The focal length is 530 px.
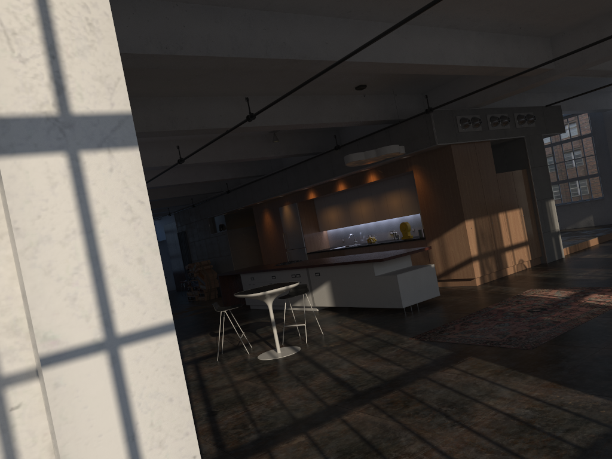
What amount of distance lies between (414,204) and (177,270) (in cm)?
1556

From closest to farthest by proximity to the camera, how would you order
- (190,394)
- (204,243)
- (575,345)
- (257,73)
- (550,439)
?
(550,439), (575,345), (190,394), (257,73), (204,243)

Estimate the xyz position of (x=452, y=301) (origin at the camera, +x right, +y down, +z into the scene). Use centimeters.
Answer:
(209, 102, 894)

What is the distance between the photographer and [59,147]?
1.61 m

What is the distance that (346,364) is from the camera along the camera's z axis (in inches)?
245

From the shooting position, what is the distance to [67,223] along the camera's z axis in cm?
161

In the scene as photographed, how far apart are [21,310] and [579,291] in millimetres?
7607

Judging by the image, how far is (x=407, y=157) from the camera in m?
10.7

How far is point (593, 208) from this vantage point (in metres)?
17.4

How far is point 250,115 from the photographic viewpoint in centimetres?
727

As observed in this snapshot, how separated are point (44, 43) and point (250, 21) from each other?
4125mm

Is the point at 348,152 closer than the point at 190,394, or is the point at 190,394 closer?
the point at 190,394

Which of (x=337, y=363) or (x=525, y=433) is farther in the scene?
(x=337, y=363)

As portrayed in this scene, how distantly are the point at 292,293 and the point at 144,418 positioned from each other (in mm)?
6624

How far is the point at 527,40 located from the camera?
8.26 m

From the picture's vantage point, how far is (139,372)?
5.55 feet

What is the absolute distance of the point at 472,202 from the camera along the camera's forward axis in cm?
1009

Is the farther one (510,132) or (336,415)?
(510,132)

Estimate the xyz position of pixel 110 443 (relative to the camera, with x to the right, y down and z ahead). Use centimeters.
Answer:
(-67, 62, 162)

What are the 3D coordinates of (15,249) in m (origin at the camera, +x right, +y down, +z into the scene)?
(-0.92, 0.02, 1.56)

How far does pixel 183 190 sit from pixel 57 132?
15.8 meters

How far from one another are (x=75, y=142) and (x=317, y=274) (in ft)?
29.0

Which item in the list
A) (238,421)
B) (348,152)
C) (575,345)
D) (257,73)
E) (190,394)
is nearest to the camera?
(238,421)
